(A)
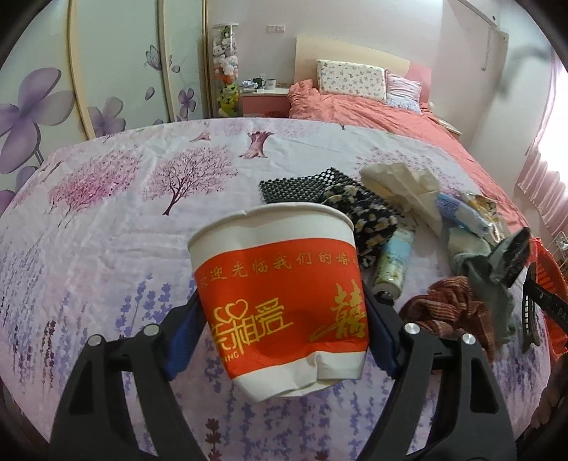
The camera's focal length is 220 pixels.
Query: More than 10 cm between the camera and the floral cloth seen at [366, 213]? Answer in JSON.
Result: {"answer": true}
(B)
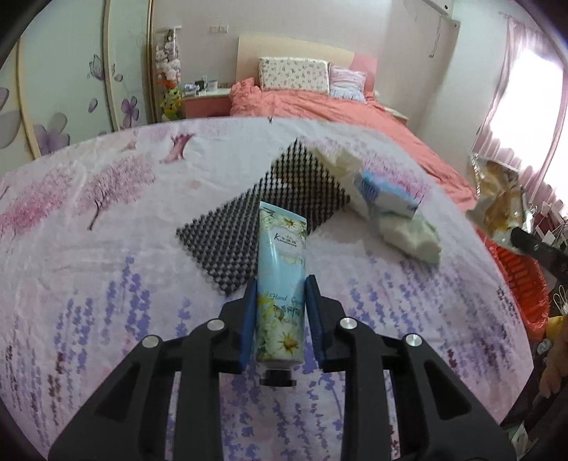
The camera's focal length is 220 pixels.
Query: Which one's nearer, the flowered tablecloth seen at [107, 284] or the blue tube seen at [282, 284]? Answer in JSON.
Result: {"answer": "blue tube"}
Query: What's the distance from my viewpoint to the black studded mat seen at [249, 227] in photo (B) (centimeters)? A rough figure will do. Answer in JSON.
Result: {"answer_cm": 19}
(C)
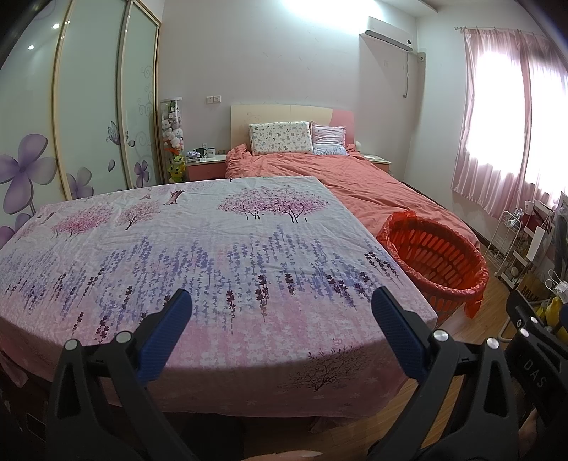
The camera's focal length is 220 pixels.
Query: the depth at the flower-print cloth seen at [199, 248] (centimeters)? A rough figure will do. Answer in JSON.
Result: {"answer_cm": 34}
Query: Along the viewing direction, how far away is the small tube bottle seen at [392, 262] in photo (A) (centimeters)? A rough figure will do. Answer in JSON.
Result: {"answer_cm": 15}
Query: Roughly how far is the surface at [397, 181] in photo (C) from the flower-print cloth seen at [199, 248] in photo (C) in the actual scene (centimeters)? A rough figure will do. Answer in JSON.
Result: {"answer_cm": 178}
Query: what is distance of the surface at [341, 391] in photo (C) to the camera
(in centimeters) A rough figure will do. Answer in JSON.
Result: {"answer_cm": 24}
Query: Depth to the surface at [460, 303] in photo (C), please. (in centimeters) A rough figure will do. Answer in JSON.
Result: {"answer_cm": 28}
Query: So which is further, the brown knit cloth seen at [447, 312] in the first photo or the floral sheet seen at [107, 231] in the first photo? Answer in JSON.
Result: {"answer": "floral sheet"}
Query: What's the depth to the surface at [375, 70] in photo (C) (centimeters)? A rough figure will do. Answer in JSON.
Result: {"answer_cm": 208}
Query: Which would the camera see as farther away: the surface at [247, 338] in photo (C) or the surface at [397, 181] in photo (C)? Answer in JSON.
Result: {"answer": "surface at [397, 181] in photo (C)"}
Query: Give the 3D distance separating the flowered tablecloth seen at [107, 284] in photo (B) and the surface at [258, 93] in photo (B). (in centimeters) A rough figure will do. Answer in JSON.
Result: {"answer_cm": 172}
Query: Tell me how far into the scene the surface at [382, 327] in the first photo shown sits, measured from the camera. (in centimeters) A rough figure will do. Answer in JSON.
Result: {"answer_cm": 7}
